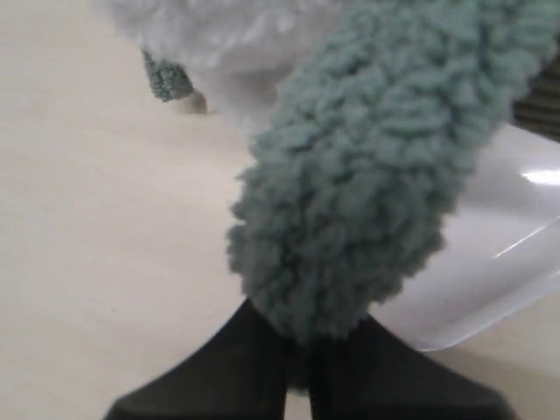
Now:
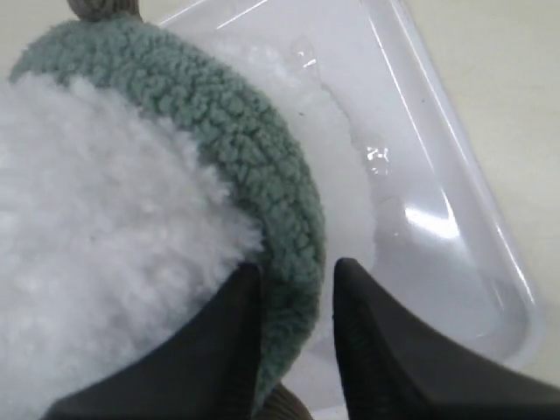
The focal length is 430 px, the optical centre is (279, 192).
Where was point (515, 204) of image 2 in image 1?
out of view
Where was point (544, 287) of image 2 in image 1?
out of view
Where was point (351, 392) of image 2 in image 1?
on the gripper
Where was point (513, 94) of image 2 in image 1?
out of view
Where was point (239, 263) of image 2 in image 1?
moved
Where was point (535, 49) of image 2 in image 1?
out of view
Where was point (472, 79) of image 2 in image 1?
out of view
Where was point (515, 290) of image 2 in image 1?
out of view
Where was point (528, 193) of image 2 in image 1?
out of view
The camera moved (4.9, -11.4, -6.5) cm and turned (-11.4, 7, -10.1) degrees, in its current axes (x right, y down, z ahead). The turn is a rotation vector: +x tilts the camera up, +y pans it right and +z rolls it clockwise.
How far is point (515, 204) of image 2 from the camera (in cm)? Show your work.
In image 1: out of view, so can't triangulate
Depth by eye ≈ 22.7 cm
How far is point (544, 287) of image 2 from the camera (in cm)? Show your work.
In image 1: out of view, so can't triangulate
Depth by eye ≈ 22.4 cm
